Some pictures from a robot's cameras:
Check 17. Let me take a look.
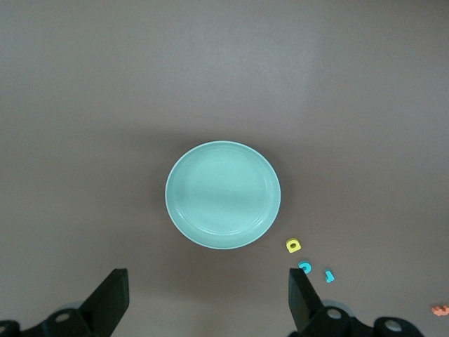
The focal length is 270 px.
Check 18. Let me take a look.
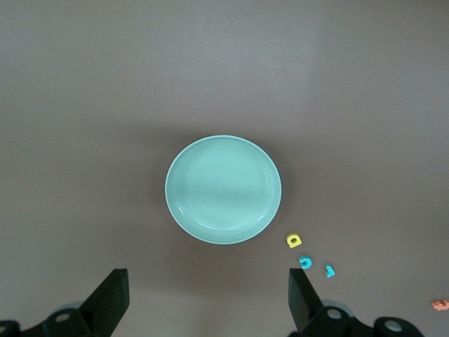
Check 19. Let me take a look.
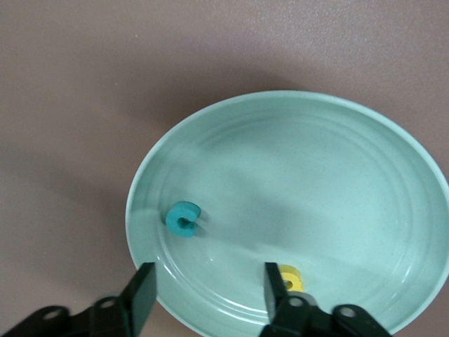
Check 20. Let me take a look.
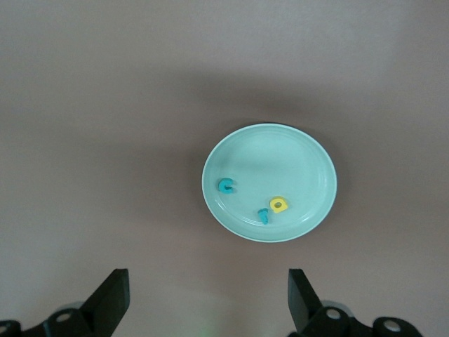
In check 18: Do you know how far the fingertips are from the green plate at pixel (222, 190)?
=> 0.323 m
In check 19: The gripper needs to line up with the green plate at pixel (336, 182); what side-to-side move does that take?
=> right 0.079 m
